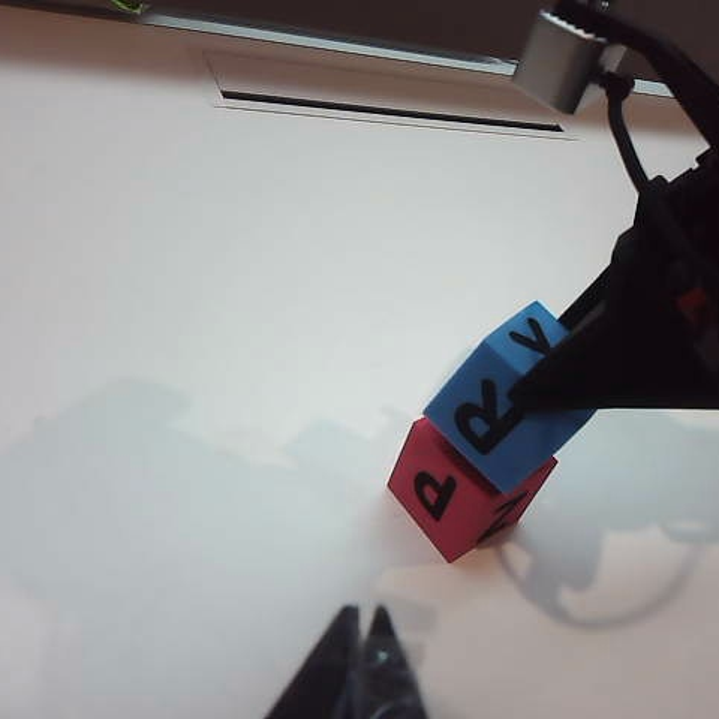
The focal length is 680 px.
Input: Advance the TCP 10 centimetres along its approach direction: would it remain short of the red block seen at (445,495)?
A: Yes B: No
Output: A
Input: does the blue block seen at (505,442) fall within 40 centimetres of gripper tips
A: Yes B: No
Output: A
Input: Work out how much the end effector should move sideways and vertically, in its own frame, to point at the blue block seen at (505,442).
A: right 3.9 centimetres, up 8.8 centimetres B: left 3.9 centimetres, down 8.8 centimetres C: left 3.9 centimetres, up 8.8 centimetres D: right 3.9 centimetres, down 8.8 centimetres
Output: D
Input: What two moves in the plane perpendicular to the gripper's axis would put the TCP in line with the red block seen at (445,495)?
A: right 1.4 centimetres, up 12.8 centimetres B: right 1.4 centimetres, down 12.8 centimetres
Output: B
